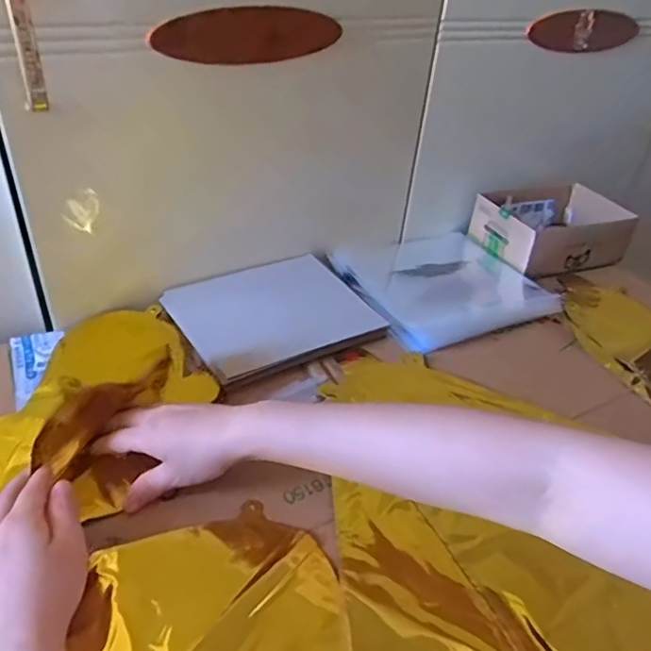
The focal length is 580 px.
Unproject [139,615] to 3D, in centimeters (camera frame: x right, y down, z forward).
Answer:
(-12.2, 19.1, 38.1)

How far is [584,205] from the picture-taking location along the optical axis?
2.949 feet

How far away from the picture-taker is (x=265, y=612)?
0.392m

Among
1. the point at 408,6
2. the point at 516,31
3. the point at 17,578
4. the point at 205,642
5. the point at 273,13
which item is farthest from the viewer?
the point at 516,31

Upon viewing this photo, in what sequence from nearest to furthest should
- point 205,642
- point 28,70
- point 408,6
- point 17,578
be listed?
point 17,578
point 205,642
point 28,70
point 408,6

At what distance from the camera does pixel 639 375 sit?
643mm

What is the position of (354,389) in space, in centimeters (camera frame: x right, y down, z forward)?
(2.8, 6.3, 57.4)

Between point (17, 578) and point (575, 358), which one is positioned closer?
point (17, 578)

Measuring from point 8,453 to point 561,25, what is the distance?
0.799 m

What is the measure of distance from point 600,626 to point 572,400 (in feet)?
0.813

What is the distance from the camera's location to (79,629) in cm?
37.2

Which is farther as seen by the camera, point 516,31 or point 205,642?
point 516,31

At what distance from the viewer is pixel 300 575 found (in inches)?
16.21

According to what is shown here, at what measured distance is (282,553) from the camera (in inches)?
16.62

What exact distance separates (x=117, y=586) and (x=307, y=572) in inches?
5.12

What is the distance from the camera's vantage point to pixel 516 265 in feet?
2.625

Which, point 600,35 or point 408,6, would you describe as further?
point 600,35

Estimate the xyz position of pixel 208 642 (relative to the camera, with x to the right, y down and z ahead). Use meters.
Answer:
(-0.075, 0.203, 0.372)

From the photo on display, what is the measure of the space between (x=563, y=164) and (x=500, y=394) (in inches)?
34.98

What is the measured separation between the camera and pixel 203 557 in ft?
1.377

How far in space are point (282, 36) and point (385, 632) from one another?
52.2 cm

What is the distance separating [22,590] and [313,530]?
0.200 meters

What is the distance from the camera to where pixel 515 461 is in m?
0.338
